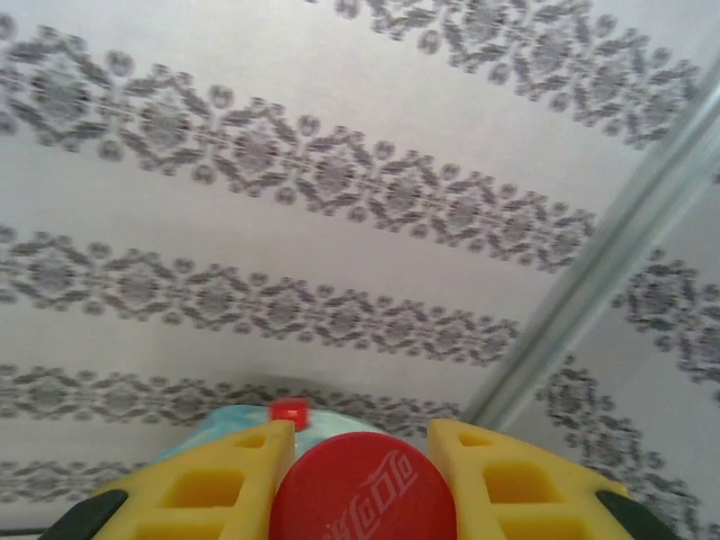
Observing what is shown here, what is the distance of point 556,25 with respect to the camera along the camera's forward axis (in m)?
0.306

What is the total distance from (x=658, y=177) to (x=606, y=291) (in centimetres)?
11.3

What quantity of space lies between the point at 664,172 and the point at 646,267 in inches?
3.32

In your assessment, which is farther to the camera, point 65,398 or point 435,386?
point 435,386

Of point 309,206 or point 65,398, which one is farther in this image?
point 65,398

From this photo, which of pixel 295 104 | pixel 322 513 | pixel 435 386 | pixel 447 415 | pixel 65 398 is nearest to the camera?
pixel 322 513

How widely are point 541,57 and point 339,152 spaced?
161 millimetres

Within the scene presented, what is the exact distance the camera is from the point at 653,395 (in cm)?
37.8

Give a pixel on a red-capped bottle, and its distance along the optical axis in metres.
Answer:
[362, 501], 0.071 metres

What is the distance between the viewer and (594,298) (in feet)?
1.415

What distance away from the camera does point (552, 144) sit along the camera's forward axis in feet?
1.180

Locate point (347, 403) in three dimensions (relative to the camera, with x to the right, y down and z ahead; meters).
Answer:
(-0.015, 0.142, 0.491)

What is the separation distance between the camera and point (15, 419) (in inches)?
15.59

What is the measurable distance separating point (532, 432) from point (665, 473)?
143mm

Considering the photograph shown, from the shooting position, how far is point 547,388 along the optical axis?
18.89 inches

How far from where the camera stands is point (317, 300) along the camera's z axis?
15.73 inches

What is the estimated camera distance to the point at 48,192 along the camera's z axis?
0.963ft

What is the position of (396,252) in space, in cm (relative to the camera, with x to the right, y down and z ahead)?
(3.2, -1.9, 38.7)
